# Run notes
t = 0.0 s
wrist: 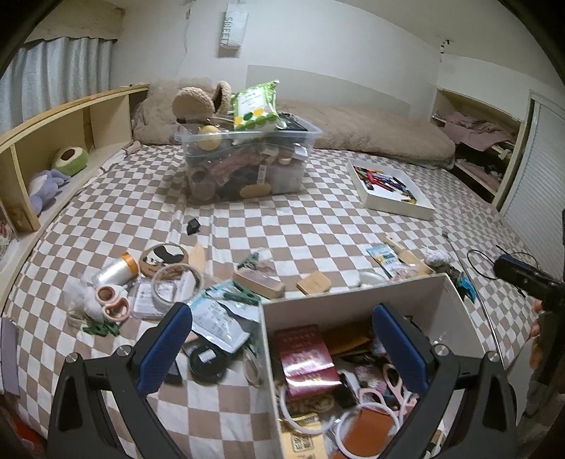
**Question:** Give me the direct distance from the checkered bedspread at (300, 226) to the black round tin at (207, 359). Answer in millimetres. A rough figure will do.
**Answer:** Roughly 364 mm.

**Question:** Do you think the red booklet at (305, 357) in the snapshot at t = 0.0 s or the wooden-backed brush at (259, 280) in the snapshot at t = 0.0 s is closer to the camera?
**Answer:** The red booklet.

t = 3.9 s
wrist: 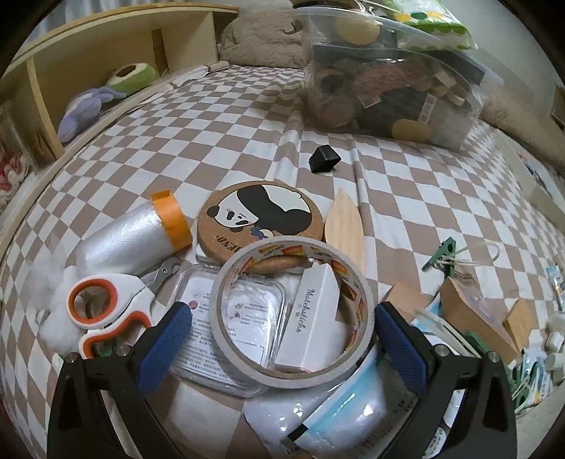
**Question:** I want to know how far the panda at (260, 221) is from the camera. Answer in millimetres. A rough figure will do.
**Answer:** Roughly 160 mm.

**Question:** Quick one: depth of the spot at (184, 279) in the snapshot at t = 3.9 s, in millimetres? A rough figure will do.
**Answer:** Roughly 135 mm.

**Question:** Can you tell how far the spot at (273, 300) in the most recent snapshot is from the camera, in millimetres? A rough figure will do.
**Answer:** Roughly 126 mm.

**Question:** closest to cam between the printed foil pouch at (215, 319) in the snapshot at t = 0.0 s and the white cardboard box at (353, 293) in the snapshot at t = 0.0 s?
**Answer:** The white cardboard box.

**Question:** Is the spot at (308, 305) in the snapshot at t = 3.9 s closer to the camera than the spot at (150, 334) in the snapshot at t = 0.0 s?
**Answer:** No.

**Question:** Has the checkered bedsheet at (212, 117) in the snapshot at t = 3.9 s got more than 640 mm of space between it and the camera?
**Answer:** No.

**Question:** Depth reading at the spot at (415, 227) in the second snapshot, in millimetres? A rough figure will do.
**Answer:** Roughly 179 mm.

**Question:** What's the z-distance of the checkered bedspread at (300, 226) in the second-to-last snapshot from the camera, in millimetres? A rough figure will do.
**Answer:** Roughly 511 mm.

